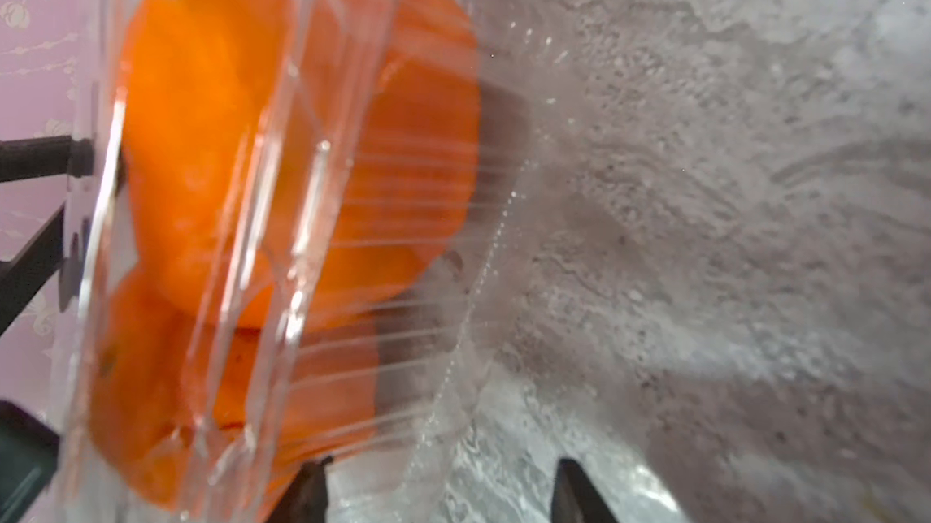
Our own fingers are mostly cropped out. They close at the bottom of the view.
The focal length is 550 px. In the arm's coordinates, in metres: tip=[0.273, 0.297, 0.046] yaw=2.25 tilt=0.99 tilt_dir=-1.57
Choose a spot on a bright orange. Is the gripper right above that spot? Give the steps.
Bright orange: pixel (205, 36)
Going straight down, the gripper lands at: (558, 445)
Gap right in the picture ≈ -0.012 m
Gap up in the picture ≈ 0.071 m
Picture right, in the arm's axes = (cos(yaw), sin(yaw)) = (cos(2.25), sin(2.25)) = (-0.628, 0.778)
Picture up, in the arm's axes = (-sin(yaw), cos(yaw)) = (-0.778, -0.628)
Move = gap right × picture right + gap up × picture up = -0.012 × (-0.628, 0.778) + 0.071 × (-0.778, -0.628) = (-0.048, -0.054) m
New position = tip + move = (0.273, 0.297) + (-0.048, -0.054) = (0.225, 0.243) m
Distance to move = √((-0.048)² + (-0.054)²) = 0.072 m
Lined up (within 0.02 m)? 0.072 ≥ 0.02, so no
